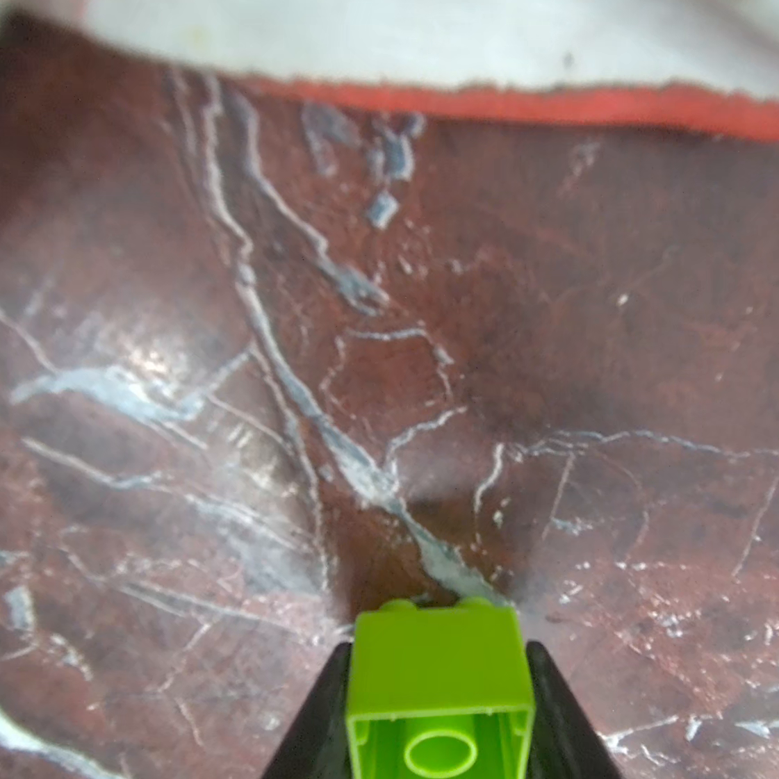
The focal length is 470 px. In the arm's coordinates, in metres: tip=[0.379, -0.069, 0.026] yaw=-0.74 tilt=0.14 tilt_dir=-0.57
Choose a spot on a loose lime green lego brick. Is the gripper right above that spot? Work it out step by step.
Loose lime green lego brick: pixel (440, 702)
Going straight down, the gripper lands at: (439, 660)
Offset right in the picture ≈ -0.002 m
Offset up in the picture ≈ 0.012 m (measured parallel to the ground, though from here the point appears below the landing spot)
Picture right, in the arm's axes = (cos(yaw), sin(yaw)) = (cos(-0.74), sin(-0.74)) = (0.738, -0.674)
Picture up, in the arm's axes = (-sin(yaw), cos(yaw)) = (0.674, 0.738)
Move = offset right · picture right + offset up · picture up = -0.002 · (0.738, -0.674) + 0.012 · (0.674, 0.738) = (0.007, 0.010) m
New position = tip + move = (0.379, -0.069) + (0.007, 0.010) = (0.386, -0.059) m
Length of the move = √(0.007² + 0.010²) = 0.012 m
Lined up (within 0.02 m)? 0.012 < 0.02, so yes
